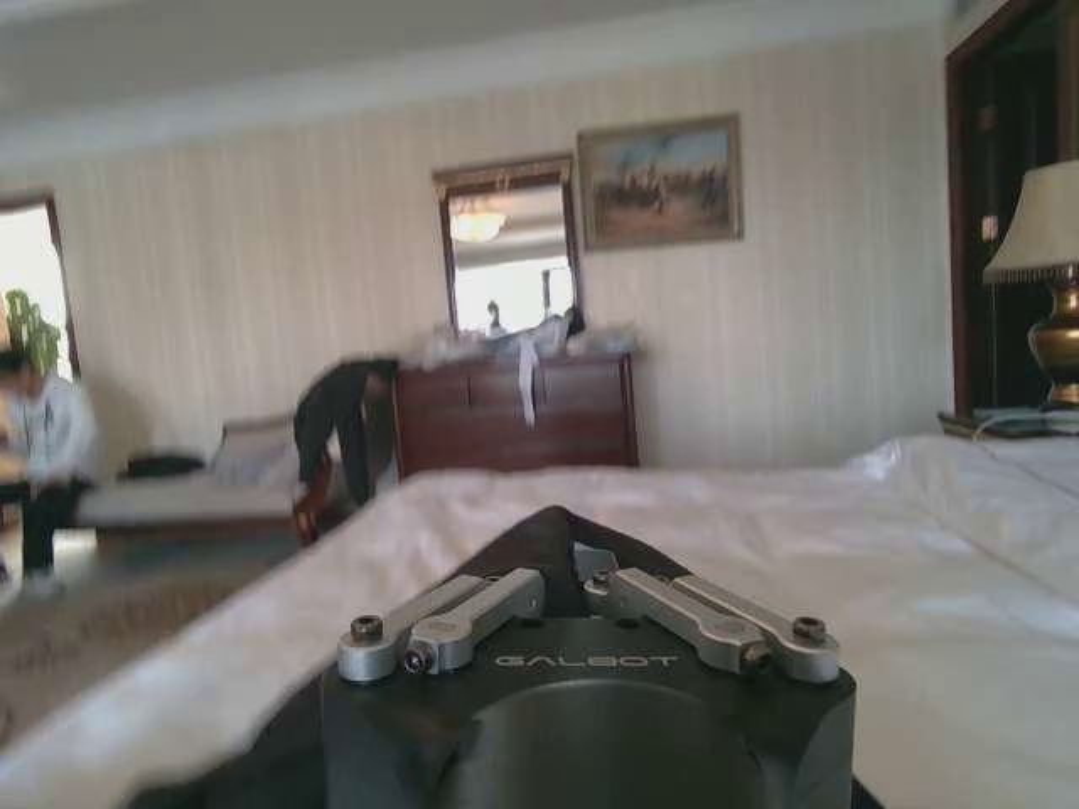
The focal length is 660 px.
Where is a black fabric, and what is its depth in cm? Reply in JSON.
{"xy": [331, 405], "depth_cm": 289.0}
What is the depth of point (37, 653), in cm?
237.7
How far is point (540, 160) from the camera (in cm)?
341.8
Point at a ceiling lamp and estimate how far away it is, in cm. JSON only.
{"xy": [474, 226], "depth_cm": 350.0}
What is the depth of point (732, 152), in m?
3.299
